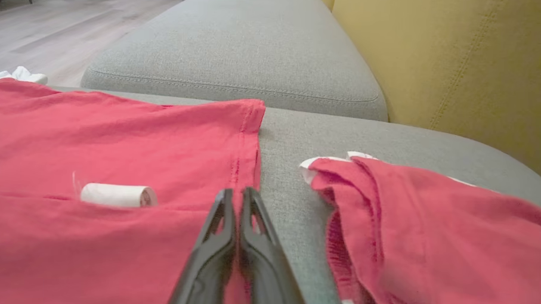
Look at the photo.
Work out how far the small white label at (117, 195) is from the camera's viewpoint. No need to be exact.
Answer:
16cm
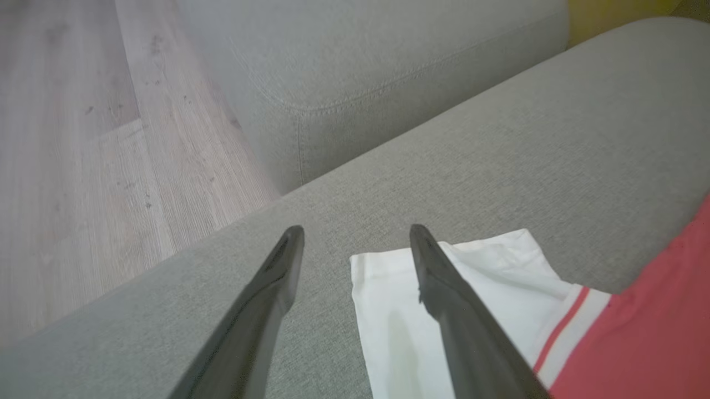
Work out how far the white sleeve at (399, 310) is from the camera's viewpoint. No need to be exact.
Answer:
18cm
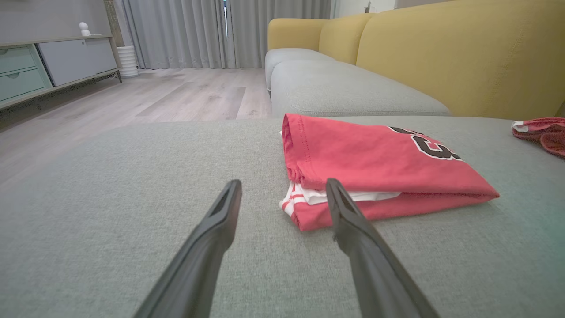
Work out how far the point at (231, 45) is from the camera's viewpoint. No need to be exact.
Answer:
328cm
